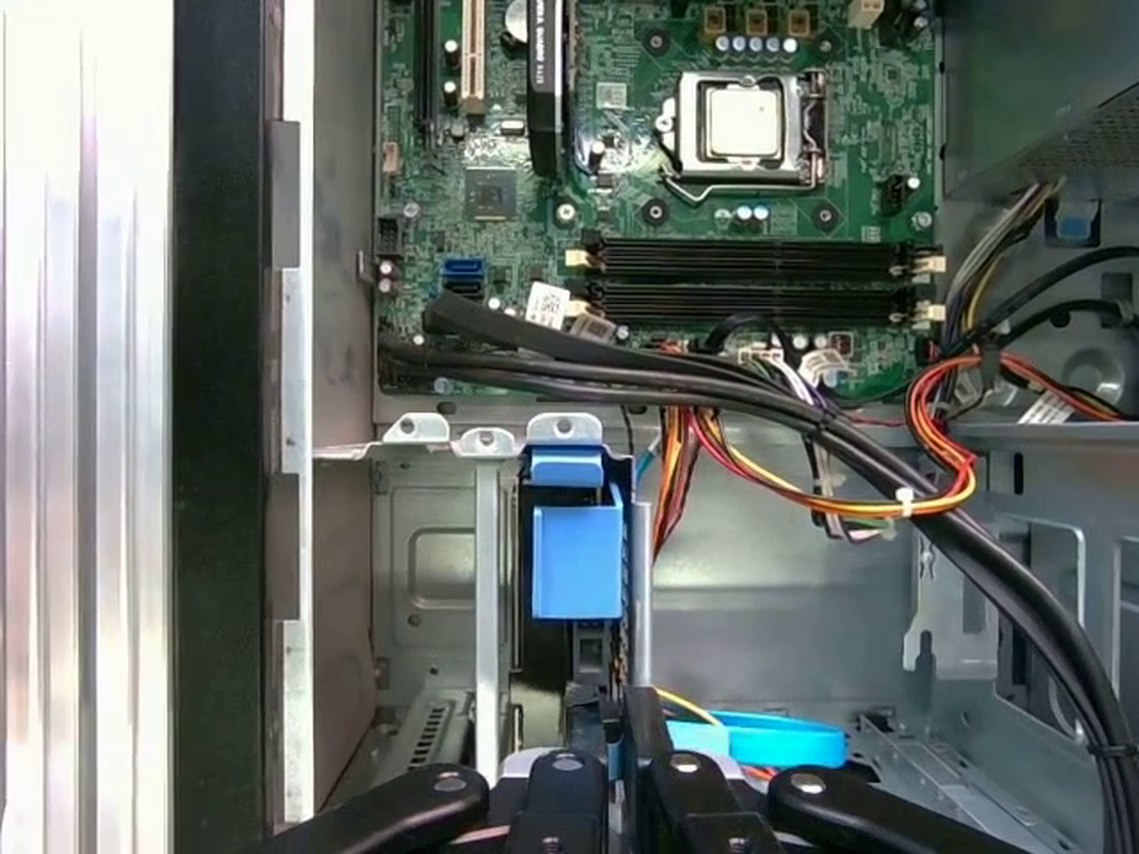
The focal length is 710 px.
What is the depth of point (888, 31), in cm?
31.0
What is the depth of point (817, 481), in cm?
26.0
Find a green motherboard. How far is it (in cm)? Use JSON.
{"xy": [460, 191], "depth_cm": 30.4}
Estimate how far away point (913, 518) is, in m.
0.23
